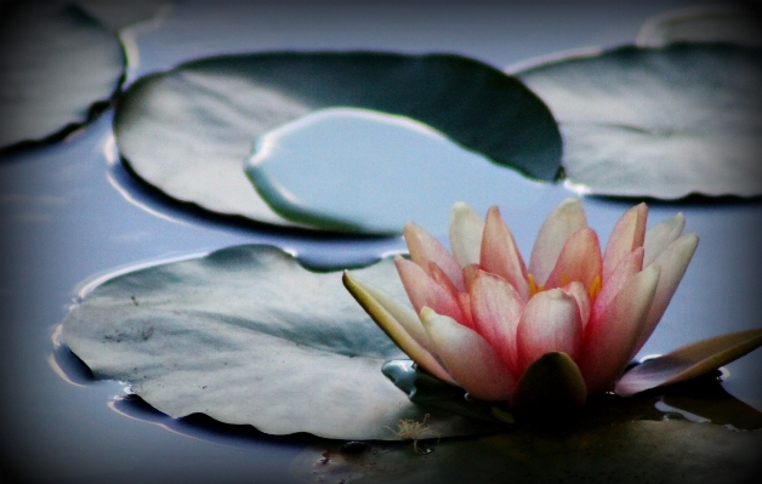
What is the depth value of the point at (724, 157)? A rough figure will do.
Around 0.55 metres.
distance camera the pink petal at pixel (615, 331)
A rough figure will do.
Around 0.37 metres.
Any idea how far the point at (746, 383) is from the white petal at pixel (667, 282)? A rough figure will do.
Around 0.05 metres.
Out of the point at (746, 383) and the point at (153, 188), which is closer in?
The point at (746, 383).
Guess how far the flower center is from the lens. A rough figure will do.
Around 0.39 metres.
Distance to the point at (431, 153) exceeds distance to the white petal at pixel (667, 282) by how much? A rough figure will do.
Around 0.17 metres.
